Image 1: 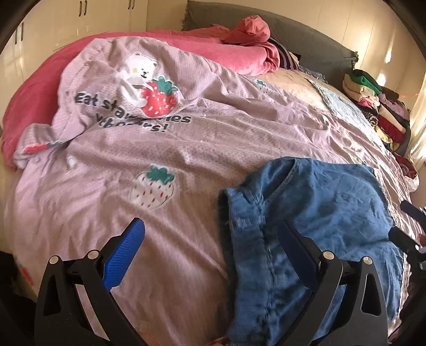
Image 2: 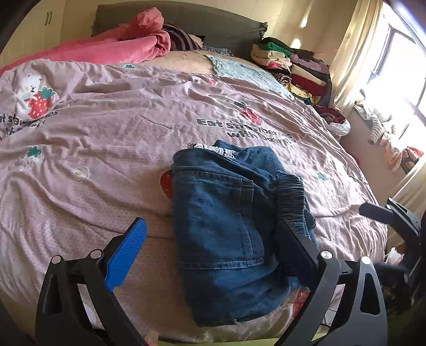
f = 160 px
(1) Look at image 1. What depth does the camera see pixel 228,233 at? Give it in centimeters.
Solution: I'd estimate 16.5cm.
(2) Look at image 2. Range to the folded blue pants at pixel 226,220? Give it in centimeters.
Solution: 15.2cm or so.
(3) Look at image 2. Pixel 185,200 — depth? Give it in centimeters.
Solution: 15.7cm, roughly.
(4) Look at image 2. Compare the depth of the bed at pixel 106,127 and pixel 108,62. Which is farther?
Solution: That would be pixel 108,62.
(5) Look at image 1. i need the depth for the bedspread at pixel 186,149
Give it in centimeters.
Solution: Close to 22.3cm.
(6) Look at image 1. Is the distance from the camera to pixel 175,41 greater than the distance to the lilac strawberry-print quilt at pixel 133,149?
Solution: yes
